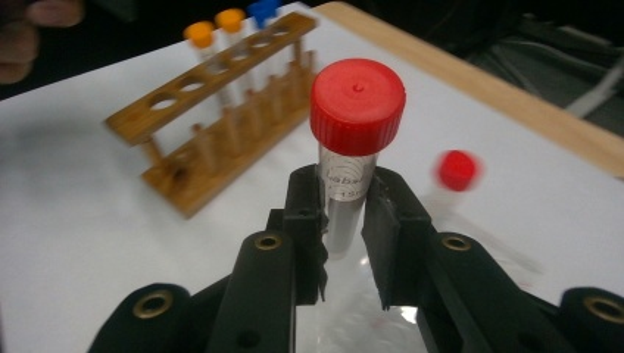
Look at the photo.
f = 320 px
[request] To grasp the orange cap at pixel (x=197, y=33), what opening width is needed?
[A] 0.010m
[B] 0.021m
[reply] [B] 0.021m
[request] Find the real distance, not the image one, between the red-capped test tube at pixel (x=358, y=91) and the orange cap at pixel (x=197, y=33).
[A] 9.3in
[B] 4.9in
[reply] [A] 9.3in
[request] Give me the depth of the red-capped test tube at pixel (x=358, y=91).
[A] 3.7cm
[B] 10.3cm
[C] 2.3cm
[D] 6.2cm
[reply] [D] 6.2cm
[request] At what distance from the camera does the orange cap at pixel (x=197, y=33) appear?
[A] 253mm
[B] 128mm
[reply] [A] 253mm
